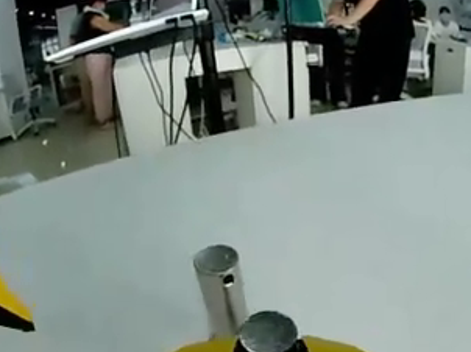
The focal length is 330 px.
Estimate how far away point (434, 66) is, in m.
2.831
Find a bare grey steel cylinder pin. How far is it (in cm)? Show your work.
Location: (217, 264)
Endpoints: (202, 294), (242, 287)
Apparent span = √((242 − 202)² + (294 − 287)²) = 41 px
Real span ≈ 1.8 cm
Depth = focal length × real span ÷ apparent span = 330 × 1.8 ÷ 41 = 14.5 cm
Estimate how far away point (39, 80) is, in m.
3.901
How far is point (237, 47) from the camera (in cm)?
183.2
